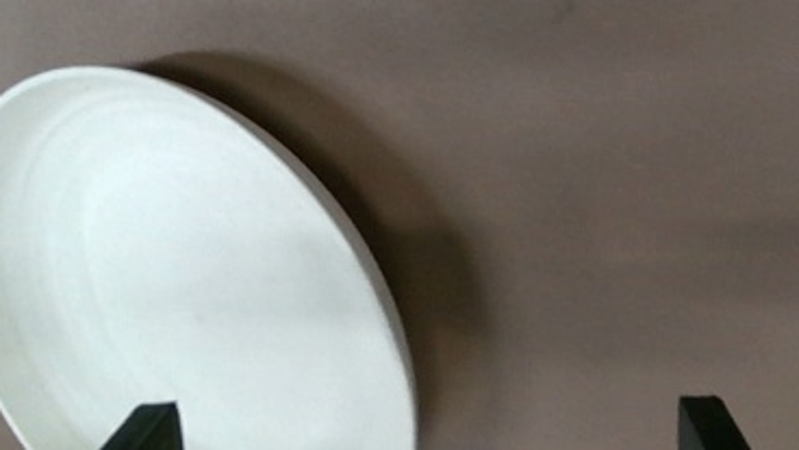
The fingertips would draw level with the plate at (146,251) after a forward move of 14.5 cm.
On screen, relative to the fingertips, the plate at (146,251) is higher.
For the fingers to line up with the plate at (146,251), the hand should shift 11.3 cm left.
